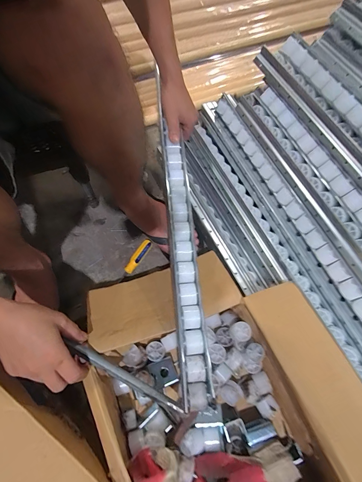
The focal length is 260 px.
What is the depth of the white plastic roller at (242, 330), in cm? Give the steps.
Edges: (229, 331), (252, 331)
Actual size across the line of sight ~ 4.1 cm
Apparent size = 252 - 229 = 23 px
Distance from the camera = focal length * actual size / apparent size = 260 * 4.1 / 23 = 46.3 cm
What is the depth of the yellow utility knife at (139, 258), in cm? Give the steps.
Edges: (149, 240), (125, 273)
Actual size across the line of sight ~ 9.1 cm
Apparent size = sqrt((149 - 125)**2 + (273 - 240)**2) = 41 px
Distance from the camera = focal length * actual size / apparent size = 260 * 9.1 / 41 = 57.7 cm
